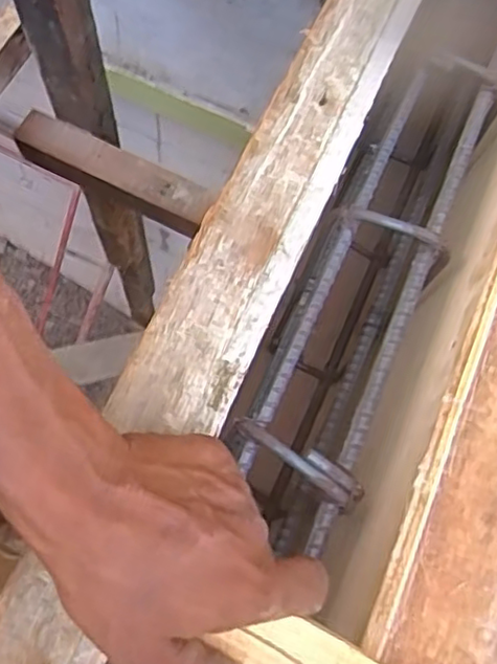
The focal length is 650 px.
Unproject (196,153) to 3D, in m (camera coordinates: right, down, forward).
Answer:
(-0.129, -0.437, 1.531)

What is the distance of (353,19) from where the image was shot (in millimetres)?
415

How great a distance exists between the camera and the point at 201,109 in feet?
4.108

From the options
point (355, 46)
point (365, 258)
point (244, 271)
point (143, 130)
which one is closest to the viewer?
point (244, 271)

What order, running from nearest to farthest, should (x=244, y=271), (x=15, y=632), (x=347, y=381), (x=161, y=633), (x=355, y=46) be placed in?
(x=161, y=633)
(x=15, y=632)
(x=244, y=271)
(x=355, y=46)
(x=347, y=381)

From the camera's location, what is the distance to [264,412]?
0.409m

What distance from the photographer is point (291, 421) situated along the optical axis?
739 mm

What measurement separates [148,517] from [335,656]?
103 millimetres

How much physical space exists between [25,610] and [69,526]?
0.078 metres

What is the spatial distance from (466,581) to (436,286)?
19.9 cm

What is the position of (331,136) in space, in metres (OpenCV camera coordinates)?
(0.050, -0.122, 0.397)

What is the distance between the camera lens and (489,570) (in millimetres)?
345

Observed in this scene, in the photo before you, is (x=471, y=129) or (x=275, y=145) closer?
(x=275, y=145)

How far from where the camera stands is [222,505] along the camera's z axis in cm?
30.3

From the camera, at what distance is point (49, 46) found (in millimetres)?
650

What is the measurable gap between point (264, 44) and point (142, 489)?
0.892 meters

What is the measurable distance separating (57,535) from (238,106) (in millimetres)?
1040

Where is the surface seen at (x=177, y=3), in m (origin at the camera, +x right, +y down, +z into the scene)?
(-0.115, -0.536, 0.987)

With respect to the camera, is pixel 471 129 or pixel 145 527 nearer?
pixel 145 527

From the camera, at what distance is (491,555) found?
0.346m

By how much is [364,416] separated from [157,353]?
13.6cm

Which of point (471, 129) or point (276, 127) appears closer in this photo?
point (276, 127)

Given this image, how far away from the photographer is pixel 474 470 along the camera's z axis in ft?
1.167
